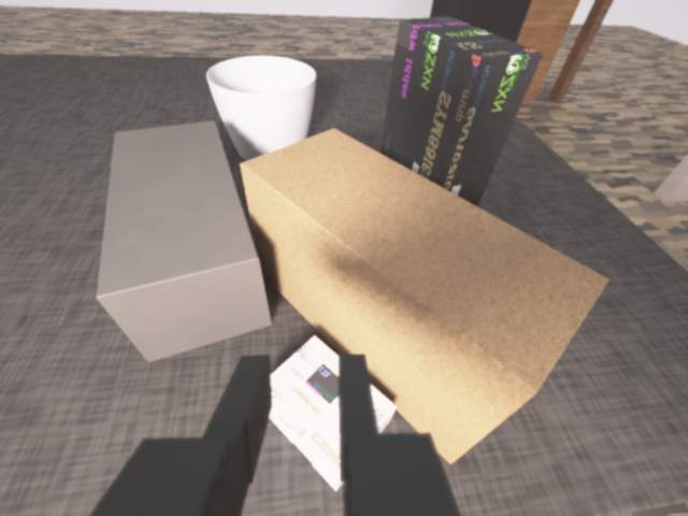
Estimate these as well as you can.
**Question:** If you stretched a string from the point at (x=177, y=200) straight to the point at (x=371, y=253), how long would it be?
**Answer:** 192 mm

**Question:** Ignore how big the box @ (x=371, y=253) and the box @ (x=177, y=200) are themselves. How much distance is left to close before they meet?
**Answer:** 5 mm

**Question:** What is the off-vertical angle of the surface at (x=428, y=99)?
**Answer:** 0 deg

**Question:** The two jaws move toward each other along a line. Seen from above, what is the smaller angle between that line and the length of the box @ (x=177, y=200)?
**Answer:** 69 deg

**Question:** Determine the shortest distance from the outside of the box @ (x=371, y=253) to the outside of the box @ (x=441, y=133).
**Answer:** 23 mm

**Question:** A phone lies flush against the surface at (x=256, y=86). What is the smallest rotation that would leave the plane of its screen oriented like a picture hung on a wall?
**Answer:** 10 deg

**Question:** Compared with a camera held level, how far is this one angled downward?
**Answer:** 47 deg

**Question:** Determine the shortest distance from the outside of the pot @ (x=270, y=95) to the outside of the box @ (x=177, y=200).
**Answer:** 46 mm

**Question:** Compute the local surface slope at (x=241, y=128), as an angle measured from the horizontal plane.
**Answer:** 79 deg

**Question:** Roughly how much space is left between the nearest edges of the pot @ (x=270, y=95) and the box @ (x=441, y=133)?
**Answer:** 158 mm

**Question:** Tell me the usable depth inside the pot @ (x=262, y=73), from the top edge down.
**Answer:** 110 mm

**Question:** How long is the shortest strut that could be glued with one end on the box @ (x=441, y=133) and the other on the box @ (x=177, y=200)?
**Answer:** 158 mm

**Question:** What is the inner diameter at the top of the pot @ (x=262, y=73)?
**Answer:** 146 mm

